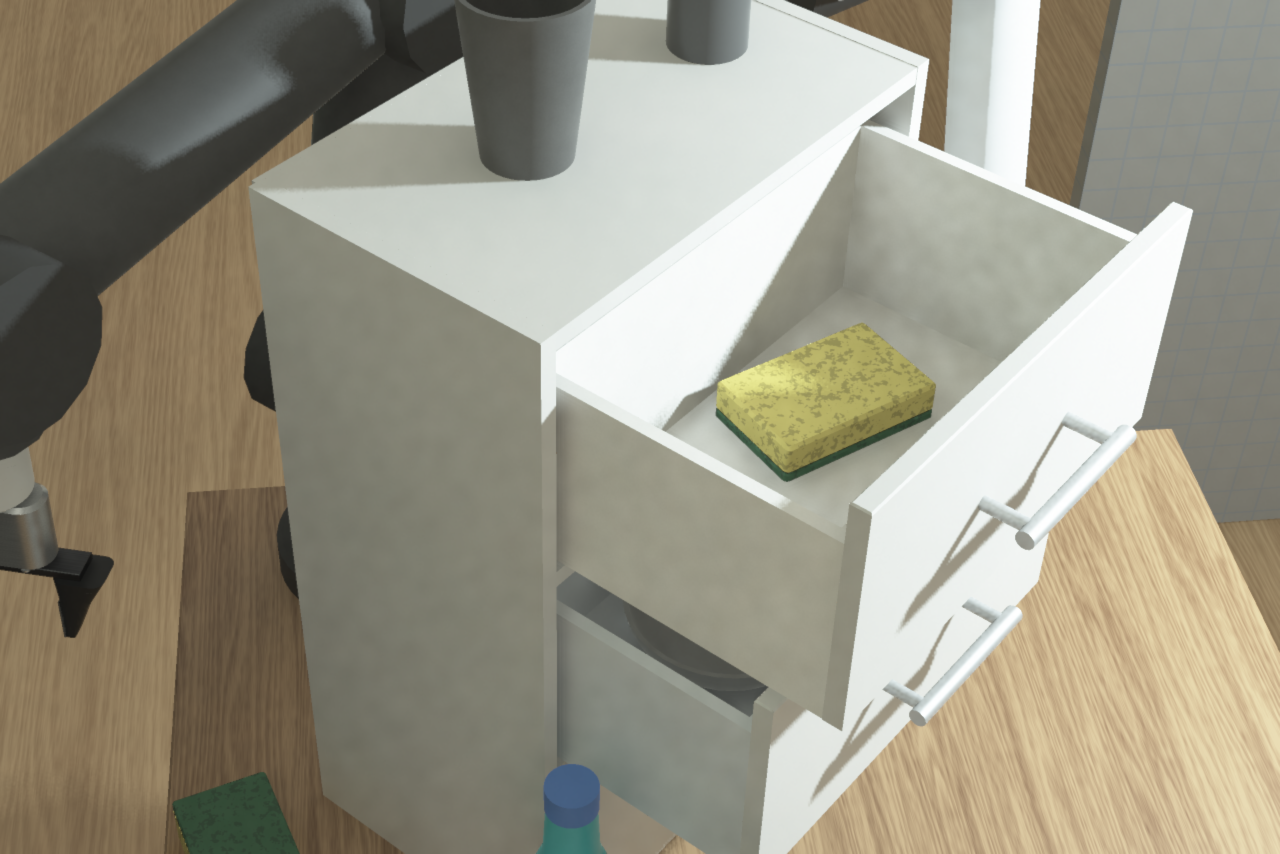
Operator: Does the gap between the lens and the sponge @ (824, 401) exceed 27 in?
Robot: yes
Operator: how far away is pixel (151, 826) from the camera in this shot
Answer in inches.
Robot: approximately 95.7 in
Operator: Depth of pixel (306, 168) from the viewer? Answer in inches.
Robot: approximately 41.3 in
